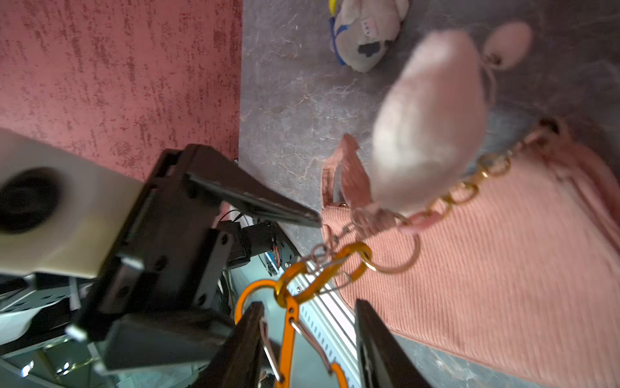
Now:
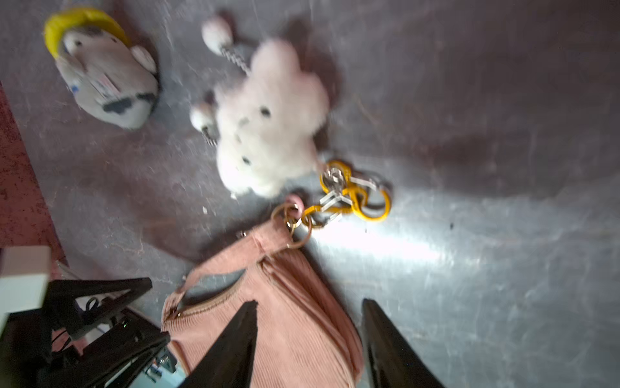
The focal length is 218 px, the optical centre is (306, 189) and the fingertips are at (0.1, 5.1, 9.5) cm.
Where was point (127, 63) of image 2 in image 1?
[390, 8]
